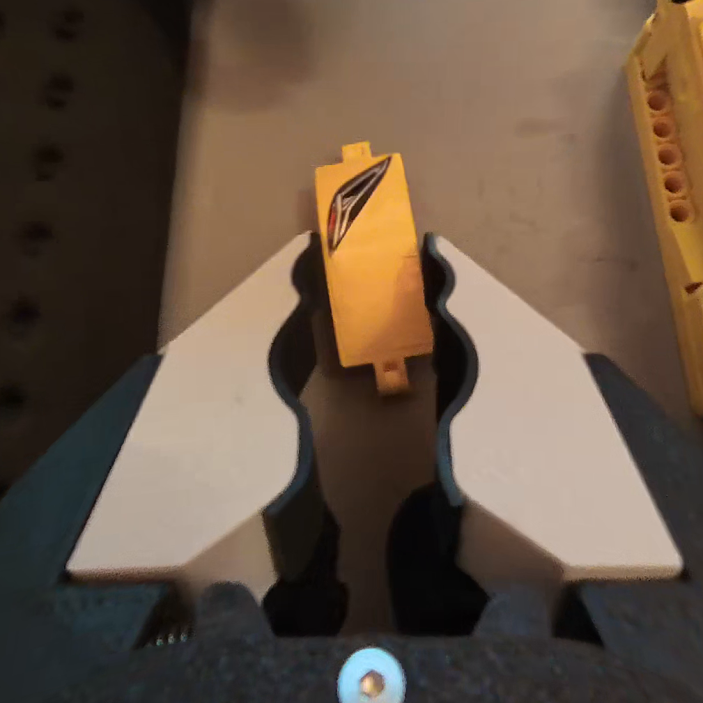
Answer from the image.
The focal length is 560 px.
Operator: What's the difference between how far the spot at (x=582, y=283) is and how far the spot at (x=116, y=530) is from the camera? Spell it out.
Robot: Three inches.
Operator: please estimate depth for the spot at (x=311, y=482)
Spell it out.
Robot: Three inches.
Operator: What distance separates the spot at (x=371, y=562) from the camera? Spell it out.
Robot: Six inches.
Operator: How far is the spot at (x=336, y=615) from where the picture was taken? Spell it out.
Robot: Six inches.
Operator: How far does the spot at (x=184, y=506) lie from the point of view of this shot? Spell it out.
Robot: Three inches.
